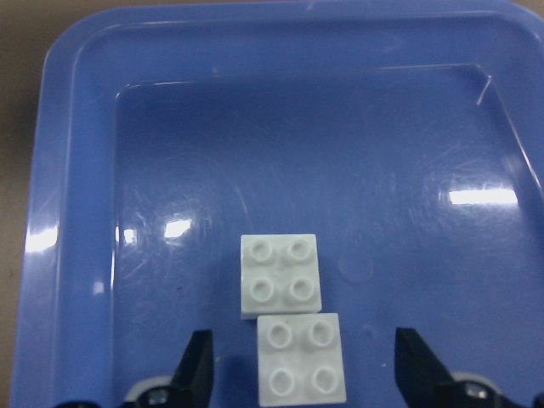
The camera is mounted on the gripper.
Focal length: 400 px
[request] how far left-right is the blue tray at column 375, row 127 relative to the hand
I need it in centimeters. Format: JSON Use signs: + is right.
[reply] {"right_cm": 4.4}
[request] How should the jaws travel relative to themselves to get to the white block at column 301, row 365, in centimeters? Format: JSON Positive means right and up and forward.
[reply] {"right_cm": -0.1, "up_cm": -0.2, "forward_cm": -1.1}
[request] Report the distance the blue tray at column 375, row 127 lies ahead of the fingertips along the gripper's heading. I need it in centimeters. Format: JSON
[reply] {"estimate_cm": 6.9}
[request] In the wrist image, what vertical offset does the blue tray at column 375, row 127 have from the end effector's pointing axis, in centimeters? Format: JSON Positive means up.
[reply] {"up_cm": 9.3}
